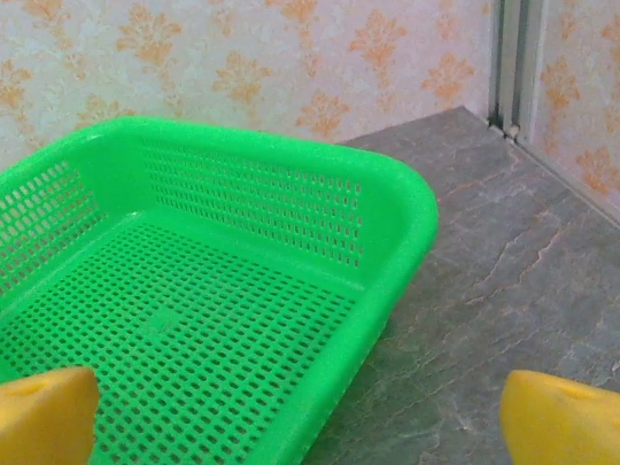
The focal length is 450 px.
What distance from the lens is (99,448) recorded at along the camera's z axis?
0.273 m

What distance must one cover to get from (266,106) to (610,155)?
1.074 ft

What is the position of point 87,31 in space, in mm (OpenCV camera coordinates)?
(-198, -179, 389)

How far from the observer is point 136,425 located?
11.02 inches

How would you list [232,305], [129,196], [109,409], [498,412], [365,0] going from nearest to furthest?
[498,412] < [109,409] < [232,305] < [365,0] < [129,196]

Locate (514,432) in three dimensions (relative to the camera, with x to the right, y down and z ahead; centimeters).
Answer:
(4.1, 4.0, 9.0)

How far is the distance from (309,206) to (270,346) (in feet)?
0.337

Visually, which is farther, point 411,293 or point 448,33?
point 448,33

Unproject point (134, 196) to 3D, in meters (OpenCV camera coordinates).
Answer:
(-0.179, -0.037, 0.454)

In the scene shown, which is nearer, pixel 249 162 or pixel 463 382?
pixel 463 382

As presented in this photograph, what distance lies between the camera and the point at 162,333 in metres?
0.333

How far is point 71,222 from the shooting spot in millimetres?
428

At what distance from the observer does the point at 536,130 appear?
19.45 inches

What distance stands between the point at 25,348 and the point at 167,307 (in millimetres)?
119

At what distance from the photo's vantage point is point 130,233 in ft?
1.453

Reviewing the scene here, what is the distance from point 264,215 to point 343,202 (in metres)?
0.083

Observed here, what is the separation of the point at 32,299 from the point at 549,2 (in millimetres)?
545

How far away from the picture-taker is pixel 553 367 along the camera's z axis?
0.858ft

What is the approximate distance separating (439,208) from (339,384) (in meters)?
0.244

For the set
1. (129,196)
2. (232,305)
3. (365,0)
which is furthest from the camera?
(129,196)

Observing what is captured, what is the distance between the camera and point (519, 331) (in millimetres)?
283

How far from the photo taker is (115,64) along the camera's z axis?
41.0cm

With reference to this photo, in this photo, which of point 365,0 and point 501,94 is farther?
point 501,94
